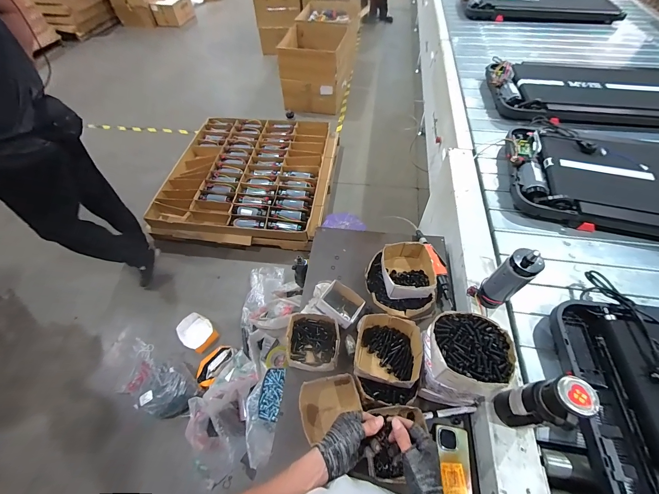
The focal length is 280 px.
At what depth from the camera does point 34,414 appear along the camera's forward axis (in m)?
1.23

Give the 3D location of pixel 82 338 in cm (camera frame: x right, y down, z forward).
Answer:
(-128.4, 47.3, 146.8)

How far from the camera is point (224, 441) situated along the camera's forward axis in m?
1.09

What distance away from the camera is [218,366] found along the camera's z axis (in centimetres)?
133.1

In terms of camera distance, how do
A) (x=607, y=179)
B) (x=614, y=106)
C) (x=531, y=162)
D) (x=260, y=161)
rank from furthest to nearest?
(x=260, y=161) → (x=614, y=106) → (x=607, y=179) → (x=531, y=162)

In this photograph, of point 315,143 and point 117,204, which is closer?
point 117,204

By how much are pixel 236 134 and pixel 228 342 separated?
5.029ft

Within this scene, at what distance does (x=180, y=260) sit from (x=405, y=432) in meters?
1.56

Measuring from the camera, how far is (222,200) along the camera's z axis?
69.67 inches

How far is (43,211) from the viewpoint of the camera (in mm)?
1143

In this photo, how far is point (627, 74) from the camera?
1.40m

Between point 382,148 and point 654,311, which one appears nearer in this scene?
point 654,311

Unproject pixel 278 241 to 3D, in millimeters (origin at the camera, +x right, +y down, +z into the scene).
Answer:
(-310, -34, 1728)

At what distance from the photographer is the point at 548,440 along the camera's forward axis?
66.2 cm

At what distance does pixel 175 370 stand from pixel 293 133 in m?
1.72

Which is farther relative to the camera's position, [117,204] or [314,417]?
[117,204]

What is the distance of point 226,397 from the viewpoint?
1.20 metres

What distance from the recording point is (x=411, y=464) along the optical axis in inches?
18.07

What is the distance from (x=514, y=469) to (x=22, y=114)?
1.80m

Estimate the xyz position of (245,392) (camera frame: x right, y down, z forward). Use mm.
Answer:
(-372, 643, 1246)

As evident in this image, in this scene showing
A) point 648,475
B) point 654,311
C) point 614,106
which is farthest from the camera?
point 614,106

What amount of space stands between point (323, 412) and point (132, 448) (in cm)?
111.7

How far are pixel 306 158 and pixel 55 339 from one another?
1742mm
